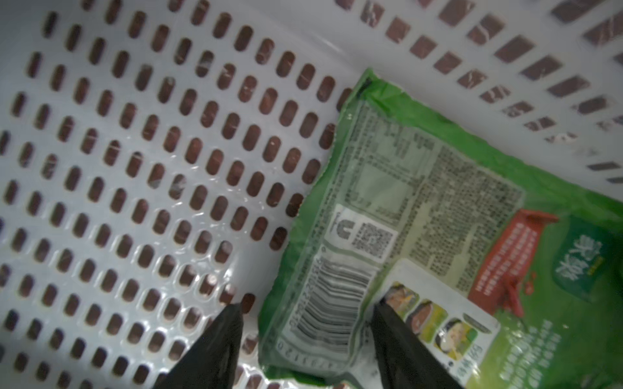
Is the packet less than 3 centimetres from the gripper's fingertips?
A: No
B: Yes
A
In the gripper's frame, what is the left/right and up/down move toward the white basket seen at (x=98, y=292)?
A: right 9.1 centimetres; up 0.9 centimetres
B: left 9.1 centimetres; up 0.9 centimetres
B
